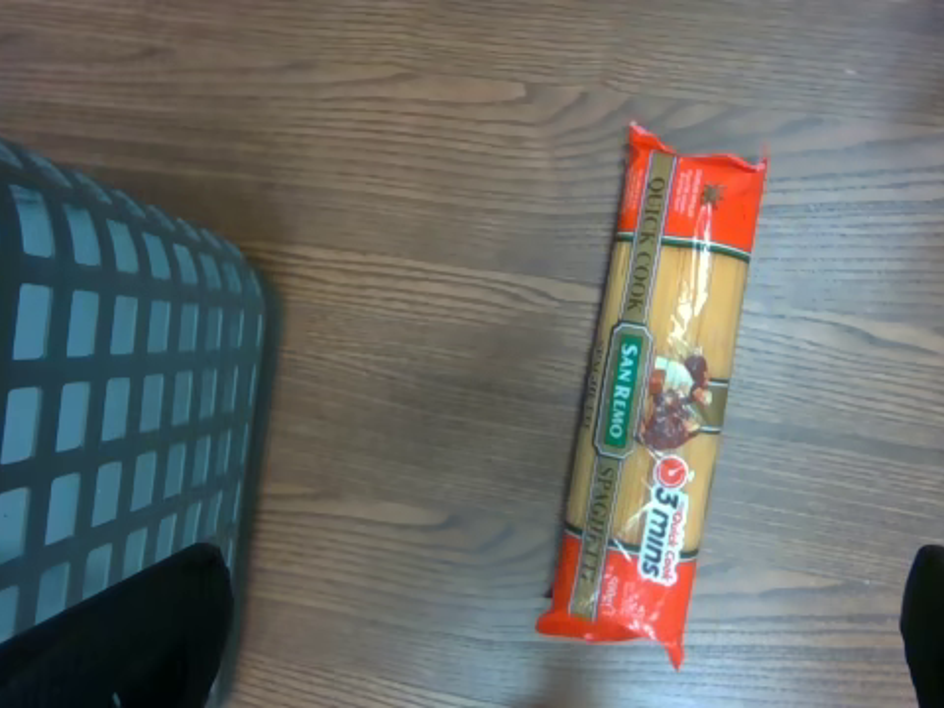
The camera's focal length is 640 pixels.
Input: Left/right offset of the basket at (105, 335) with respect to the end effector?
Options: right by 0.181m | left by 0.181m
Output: left by 0.181m
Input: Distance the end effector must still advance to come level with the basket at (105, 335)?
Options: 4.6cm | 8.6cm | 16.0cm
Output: 16.0cm
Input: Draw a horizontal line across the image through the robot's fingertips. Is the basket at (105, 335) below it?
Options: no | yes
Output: no
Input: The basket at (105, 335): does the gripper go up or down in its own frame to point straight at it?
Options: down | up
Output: down
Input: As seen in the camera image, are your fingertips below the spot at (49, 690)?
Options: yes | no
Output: no
